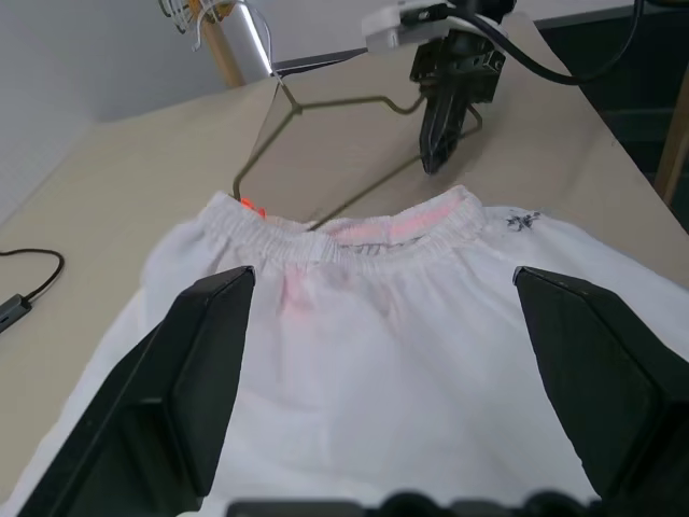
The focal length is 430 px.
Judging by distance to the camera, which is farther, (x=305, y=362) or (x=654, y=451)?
(x=305, y=362)

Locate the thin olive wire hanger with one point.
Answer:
[324, 105]

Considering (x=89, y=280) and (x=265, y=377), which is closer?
(x=265, y=377)

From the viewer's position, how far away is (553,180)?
0.349 m

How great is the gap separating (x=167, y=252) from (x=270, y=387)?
0.162 metres

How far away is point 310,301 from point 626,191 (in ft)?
0.827

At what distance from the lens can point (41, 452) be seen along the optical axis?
0.296 m

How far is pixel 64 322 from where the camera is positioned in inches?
16.14

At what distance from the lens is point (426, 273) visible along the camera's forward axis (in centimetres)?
29.9

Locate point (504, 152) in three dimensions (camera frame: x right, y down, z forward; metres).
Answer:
(0.151, -0.101, 0.394)

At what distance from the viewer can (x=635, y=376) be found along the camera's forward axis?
0.064 metres

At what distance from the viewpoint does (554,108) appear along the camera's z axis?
1.387 ft

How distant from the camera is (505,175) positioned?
0.370 meters

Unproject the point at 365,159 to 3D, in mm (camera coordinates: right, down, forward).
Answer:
(25, -107, 451)

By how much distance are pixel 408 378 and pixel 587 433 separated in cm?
17.5

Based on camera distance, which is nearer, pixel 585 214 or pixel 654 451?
pixel 654 451

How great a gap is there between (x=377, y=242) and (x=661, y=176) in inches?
31.94

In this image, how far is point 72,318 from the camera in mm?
411
